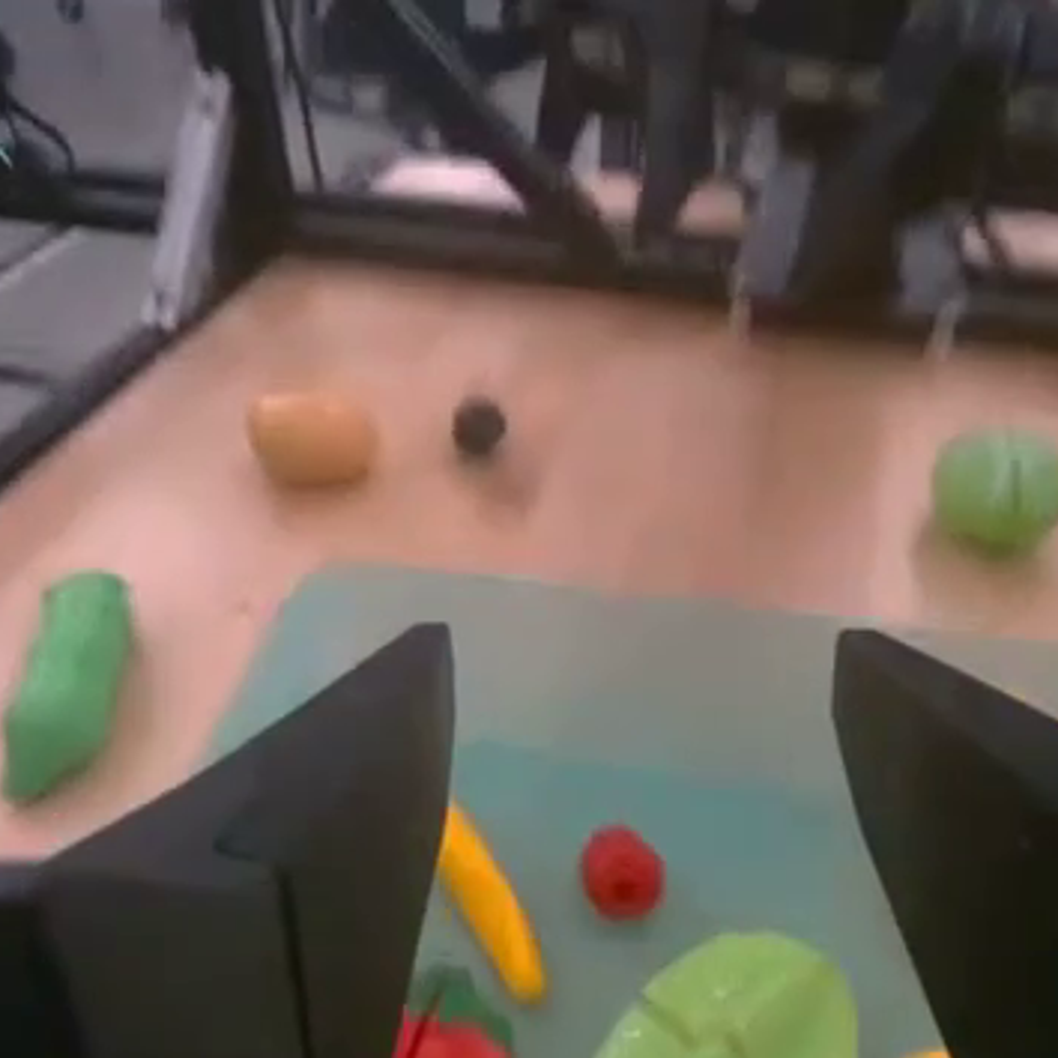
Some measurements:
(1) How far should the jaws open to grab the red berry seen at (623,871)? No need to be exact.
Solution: ~2 centimeters.
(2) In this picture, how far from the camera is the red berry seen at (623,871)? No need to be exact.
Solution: ~27 centimeters.
